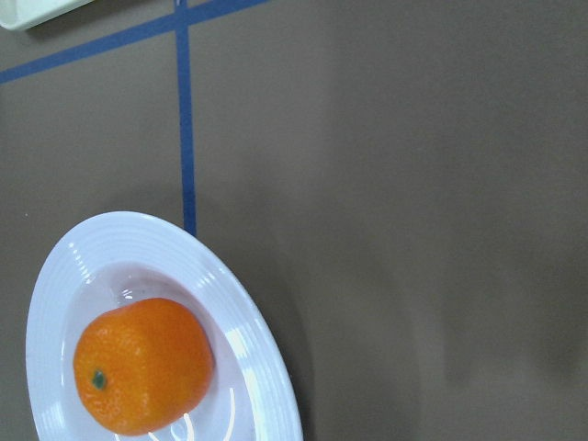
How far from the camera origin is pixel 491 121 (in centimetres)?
17.1

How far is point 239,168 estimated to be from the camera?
0.24 metres

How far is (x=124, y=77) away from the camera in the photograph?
0.28 metres

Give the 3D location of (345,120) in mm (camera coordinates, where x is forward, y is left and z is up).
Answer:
(202, -24, 47)

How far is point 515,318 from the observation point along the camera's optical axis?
0.561ft

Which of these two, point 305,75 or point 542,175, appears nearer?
point 542,175

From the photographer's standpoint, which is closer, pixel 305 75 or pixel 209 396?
pixel 305 75

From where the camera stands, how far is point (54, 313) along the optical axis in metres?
0.28

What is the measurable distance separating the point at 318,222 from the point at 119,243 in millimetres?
117

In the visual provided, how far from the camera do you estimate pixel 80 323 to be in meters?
0.28

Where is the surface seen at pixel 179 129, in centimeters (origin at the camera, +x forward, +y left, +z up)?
(25.7, 7.0, 5.4)

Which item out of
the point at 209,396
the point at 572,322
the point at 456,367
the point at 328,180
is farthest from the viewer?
the point at 209,396

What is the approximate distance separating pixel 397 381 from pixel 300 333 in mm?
53

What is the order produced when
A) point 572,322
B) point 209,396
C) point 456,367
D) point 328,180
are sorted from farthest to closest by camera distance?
point 209,396 > point 328,180 > point 456,367 > point 572,322

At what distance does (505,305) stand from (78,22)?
320 mm

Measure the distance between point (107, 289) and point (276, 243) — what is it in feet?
0.40

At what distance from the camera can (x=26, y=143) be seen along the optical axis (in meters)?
0.34

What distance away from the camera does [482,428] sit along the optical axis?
0.590 feet

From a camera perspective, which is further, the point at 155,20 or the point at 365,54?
the point at 155,20

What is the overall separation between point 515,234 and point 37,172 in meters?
0.34

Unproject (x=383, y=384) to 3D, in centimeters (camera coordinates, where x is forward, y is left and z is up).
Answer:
(20.1, -4.2, -7.8)

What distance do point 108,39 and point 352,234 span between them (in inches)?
8.39

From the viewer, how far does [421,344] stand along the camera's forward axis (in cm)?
19.1
